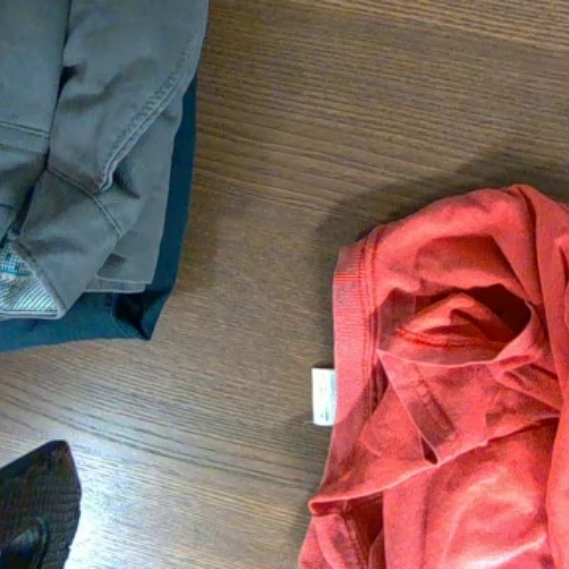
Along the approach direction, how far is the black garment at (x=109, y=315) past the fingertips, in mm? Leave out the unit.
147
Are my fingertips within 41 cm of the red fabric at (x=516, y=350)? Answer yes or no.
yes
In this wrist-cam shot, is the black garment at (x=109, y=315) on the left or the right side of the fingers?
left
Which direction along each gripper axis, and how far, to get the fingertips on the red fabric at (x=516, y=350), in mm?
right: 89; down: 63; forward: 136
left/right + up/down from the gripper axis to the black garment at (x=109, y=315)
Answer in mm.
left: 107; down: 51
